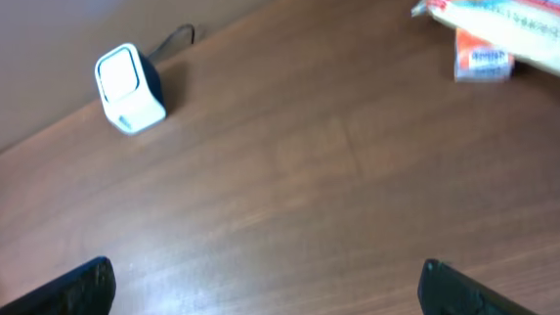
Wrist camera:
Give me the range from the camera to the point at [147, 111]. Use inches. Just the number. 20.5
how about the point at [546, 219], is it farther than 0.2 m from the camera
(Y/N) Y
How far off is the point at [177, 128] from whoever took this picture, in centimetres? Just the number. 52.3
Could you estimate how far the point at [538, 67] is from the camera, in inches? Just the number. 14.1
